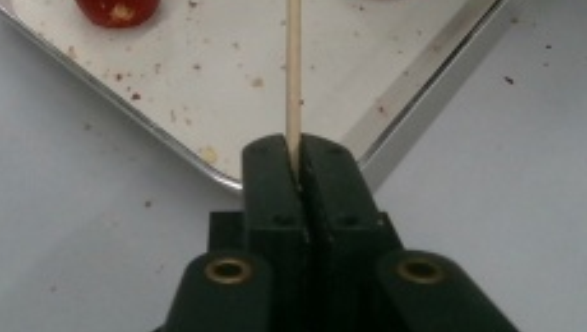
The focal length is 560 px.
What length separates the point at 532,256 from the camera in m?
0.16

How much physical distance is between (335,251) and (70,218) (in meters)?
0.10

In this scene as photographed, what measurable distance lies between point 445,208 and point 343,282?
0.333ft

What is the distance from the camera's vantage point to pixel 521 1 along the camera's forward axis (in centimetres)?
21.7

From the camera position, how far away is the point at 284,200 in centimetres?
8.1

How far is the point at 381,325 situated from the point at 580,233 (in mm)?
124

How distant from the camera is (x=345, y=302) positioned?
72 mm

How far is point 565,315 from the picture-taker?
0.15m

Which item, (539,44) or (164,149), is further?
(539,44)

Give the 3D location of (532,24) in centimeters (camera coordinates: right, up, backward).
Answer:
(8.6, 5.2, -21.1)

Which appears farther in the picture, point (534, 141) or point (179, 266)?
point (534, 141)

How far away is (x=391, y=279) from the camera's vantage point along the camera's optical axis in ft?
0.21

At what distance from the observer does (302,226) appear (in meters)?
0.07

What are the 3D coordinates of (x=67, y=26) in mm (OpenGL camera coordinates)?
(-77, 47, -179)

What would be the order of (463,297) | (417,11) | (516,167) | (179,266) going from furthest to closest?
(417,11) → (516,167) → (179,266) → (463,297)

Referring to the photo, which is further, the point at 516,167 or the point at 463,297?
the point at 516,167

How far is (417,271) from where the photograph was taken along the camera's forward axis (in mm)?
68

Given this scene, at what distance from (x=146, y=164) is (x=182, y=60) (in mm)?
39

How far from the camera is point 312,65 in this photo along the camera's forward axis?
7.23 inches

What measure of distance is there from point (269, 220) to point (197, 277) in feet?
0.05

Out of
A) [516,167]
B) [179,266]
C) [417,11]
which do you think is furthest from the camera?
[417,11]

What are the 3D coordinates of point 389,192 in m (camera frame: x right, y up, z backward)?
(0.027, -0.008, -0.166)

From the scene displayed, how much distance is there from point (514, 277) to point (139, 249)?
10.2 centimetres
